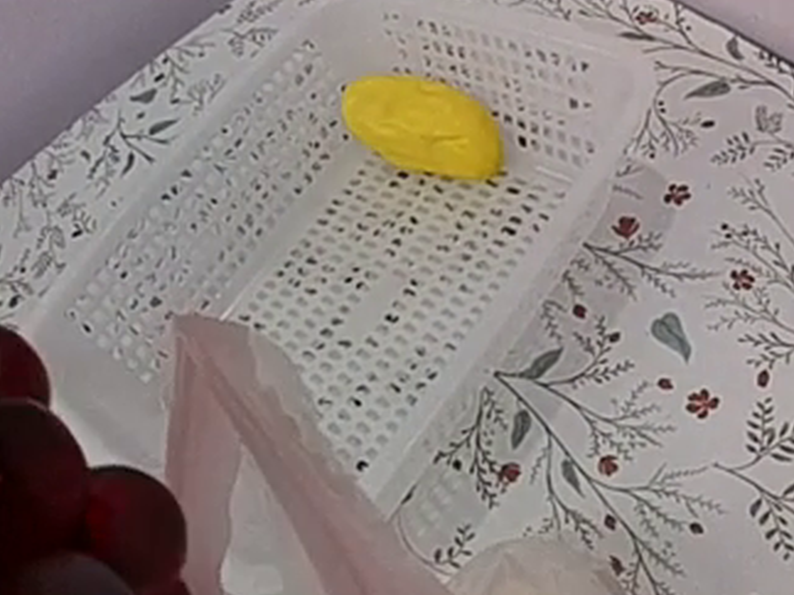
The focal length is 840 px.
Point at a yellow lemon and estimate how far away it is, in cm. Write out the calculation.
Location: (424, 126)
Opposite edges: (415, 171), (430, 82)
Size in the image = √((430 - 415)² + (171 - 82)²) = 90 px
True size ≈ 6.0 cm
Distance = focal length × true size / size in the image = 840 × 6.0 / 90 = 56.0 cm
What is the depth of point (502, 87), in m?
0.51
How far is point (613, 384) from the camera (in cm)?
44.5
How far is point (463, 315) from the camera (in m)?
0.50
